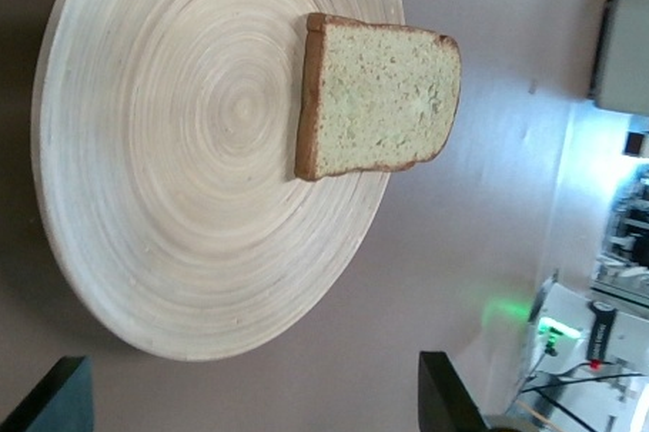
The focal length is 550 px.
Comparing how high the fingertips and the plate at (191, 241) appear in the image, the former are lower.
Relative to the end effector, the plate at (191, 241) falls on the left.
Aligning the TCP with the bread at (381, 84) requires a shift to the right.
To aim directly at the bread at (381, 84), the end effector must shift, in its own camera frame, up.
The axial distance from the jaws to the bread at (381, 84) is 24.6 cm.
